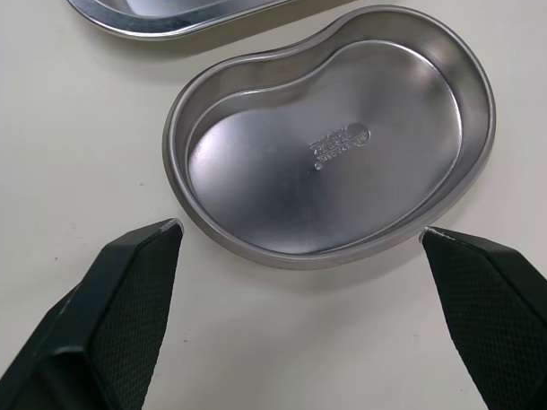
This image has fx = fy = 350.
Q1. Quick sanity check: the surface at [494, 279] more than 1 inch out from the camera?
A1. yep

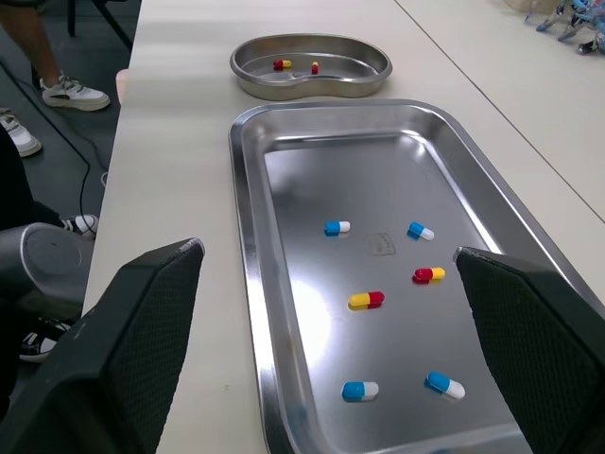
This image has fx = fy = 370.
Q2. Quick sanity check: the surface at [263, 339] more than 4.3 inches out from the camera?
A2. yep

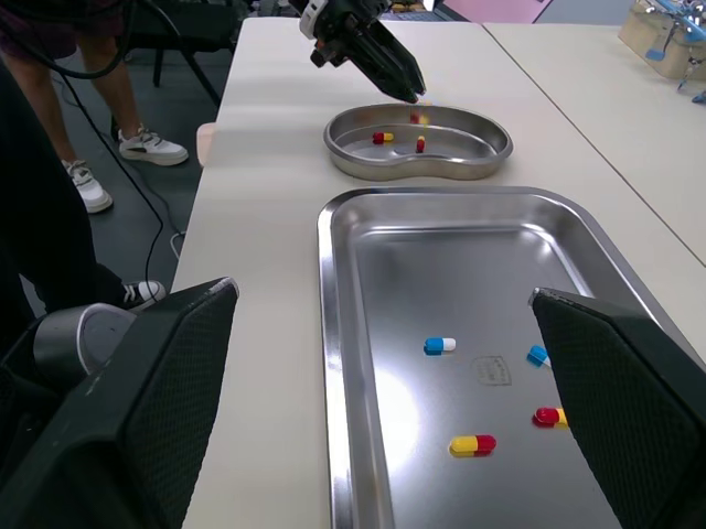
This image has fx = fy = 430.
Q3. Quick sanity check: the surface at [205, 389] more than 7.9 inches out from the camera?
A3. nope

